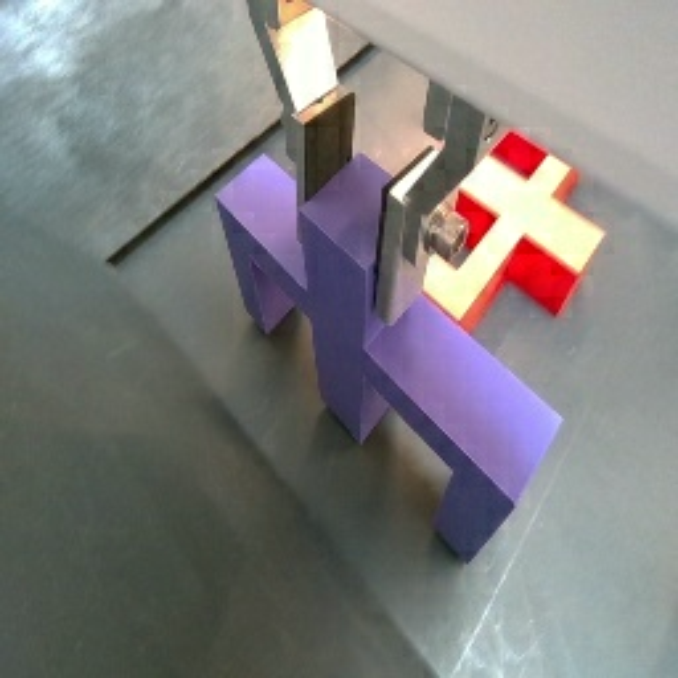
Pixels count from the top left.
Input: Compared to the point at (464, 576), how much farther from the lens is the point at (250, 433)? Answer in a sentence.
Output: The depth of the point at (250, 433) minus the depth of the point at (464, 576) comes out to 0.034 m.
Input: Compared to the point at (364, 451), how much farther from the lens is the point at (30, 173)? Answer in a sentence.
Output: The depth of the point at (30, 173) minus the depth of the point at (364, 451) comes out to 0.033 m.
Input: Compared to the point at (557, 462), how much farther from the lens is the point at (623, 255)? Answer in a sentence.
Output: The depth of the point at (623, 255) minus the depth of the point at (557, 462) comes out to 0.055 m.
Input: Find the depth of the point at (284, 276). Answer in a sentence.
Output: The camera sees the point at (284, 276) at a depth of 0.187 m.
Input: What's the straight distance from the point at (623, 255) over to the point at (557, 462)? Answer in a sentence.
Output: distance from the point at (623, 255) to the point at (557, 462) is roughly 0.125 m
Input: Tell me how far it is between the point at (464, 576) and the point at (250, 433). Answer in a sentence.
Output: Taking depth into account, the point at (464, 576) and the point at (250, 433) are 0.117 m apart.
